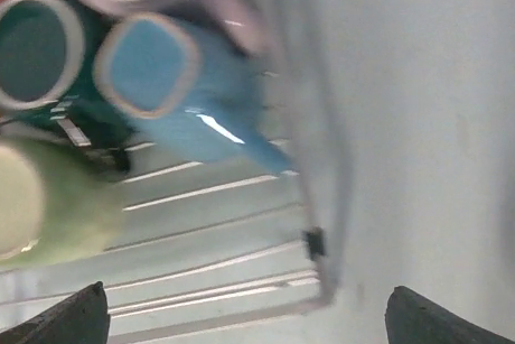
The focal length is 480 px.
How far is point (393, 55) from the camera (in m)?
0.362
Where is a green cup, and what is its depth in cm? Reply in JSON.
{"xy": [31, 205], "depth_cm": 28.8}
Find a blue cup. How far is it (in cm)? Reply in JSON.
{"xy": [176, 78], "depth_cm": 24.9}
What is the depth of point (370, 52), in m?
0.366
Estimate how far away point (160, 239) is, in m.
0.413
